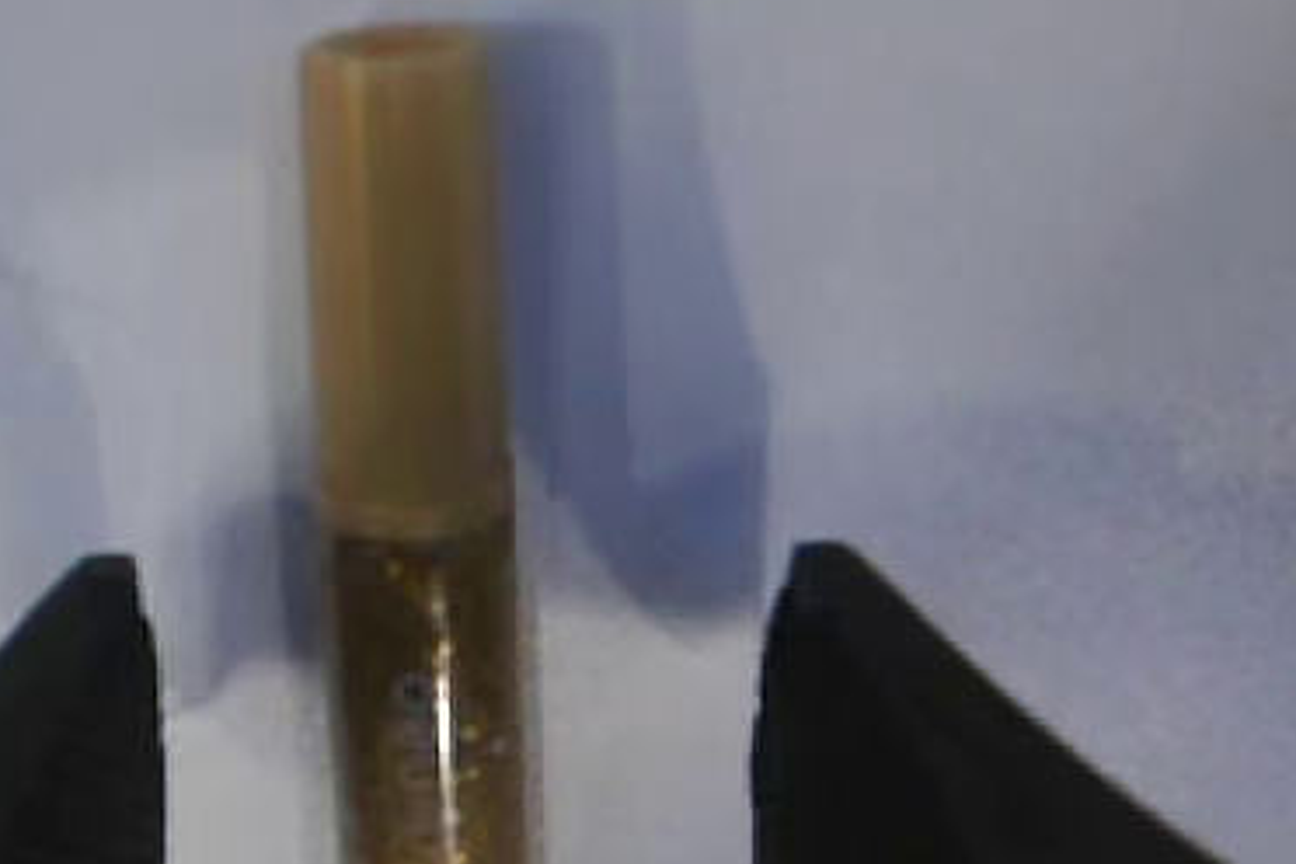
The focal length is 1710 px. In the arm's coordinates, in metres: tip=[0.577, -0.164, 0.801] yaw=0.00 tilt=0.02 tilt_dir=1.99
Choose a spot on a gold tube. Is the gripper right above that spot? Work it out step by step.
Gold tube: pixel (430, 660)
Where the gripper would land: (450, 599)
Offset right in the picture ≈ -0.001 m
Offset up in the picture ≈ -0.002 m
Picture right, in the arm's axes = (cos(yaw), sin(yaw)) = (cos(0.00), sin(0.00)) = (1.000, 0.000)
Picture up, in the arm's axes = (-sin(yaw), cos(yaw)) = (0.000, 1.000)
Move = offset right × picture right + offset up × picture up = -0.001 × (1.000, 0.000) + (-0.002) × (0.000, 1.000) = (-0.001, -0.002) m
Target = tip + move = (0.577, -0.164) + (-0.001, -0.002) = (0.576, -0.166) m
Length of the move = √((-0.001)² + (-0.002)²) = 0.002 m
Lined up (within 0.02 m)? 0.002 < 0.02, so yes
